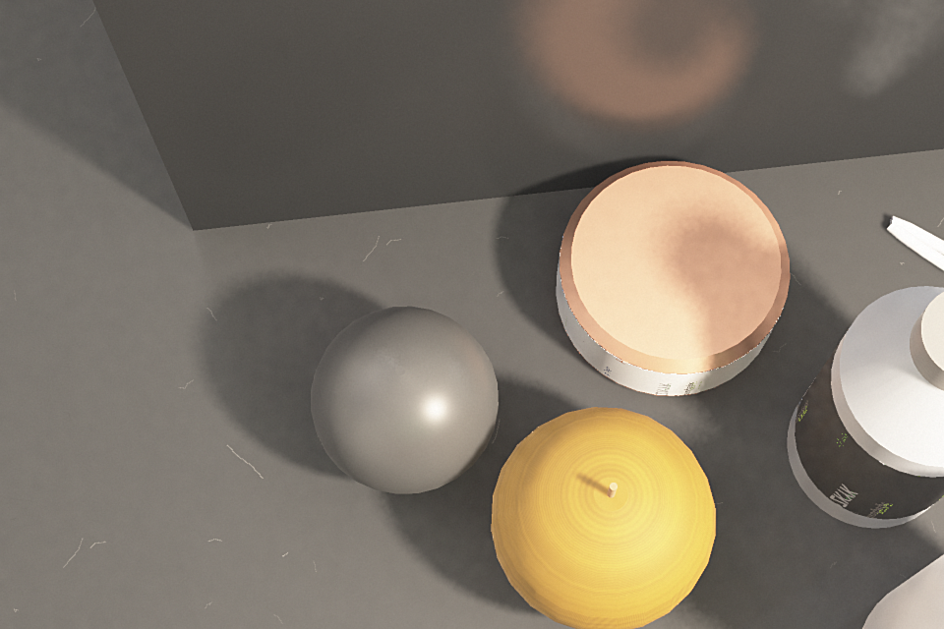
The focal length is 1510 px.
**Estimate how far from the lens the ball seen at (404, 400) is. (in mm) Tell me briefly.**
It's roughly 505 millimetres from the lens.

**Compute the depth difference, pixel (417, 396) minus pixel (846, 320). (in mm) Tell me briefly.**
Roughly -78 millimetres.

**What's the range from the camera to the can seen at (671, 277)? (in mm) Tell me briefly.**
553 millimetres.

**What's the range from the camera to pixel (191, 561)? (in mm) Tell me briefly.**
Depth: 552 millimetres.

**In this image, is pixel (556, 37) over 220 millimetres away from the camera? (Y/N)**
Y

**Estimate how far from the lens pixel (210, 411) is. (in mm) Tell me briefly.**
Roughly 572 millimetres.

